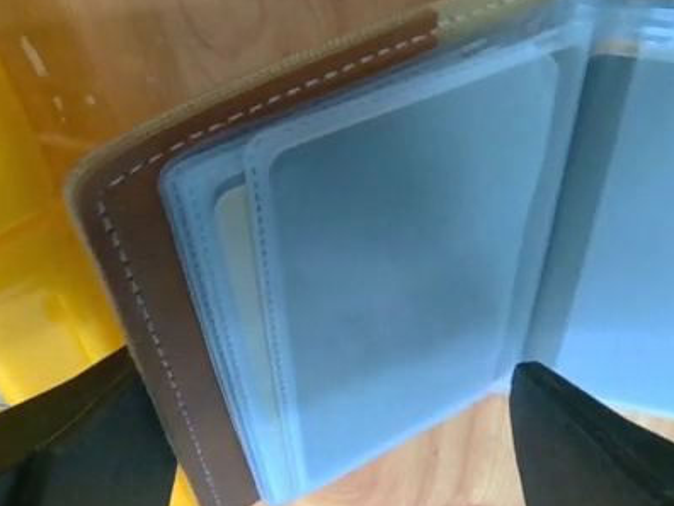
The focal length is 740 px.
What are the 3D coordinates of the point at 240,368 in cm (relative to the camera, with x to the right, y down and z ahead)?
(-1.5, 1.8, 11.7)

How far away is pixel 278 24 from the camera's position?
5.12 inches

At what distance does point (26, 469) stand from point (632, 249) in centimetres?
10.8

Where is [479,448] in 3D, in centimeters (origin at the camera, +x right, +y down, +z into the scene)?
(4.3, 5.9, 21.8)

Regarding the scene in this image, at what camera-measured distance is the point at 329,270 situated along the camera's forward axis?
0.374 feet

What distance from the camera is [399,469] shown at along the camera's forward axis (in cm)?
23.5

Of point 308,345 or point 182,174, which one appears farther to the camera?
point 308,345

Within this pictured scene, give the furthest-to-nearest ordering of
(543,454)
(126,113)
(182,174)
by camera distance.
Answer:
(126,113) > (543,454) > (182,174)

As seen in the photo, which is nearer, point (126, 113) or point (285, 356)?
point (285, 356)

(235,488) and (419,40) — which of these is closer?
(419,40)

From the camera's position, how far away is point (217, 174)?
9.3cm

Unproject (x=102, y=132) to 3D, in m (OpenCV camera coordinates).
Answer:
(-0.049, -0.025, 0.155)

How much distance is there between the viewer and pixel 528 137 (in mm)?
118

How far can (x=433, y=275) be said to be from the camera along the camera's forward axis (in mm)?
127

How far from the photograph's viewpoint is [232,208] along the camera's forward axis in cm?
9.8

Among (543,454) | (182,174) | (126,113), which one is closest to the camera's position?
(182,174)

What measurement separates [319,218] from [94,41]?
0.064 m

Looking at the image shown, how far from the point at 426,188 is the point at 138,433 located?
0.061 m

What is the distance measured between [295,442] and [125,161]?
0.224 feet

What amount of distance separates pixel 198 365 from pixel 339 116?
1.70 inches

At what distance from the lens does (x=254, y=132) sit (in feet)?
0.306

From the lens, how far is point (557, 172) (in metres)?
0.128

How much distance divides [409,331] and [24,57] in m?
0.091
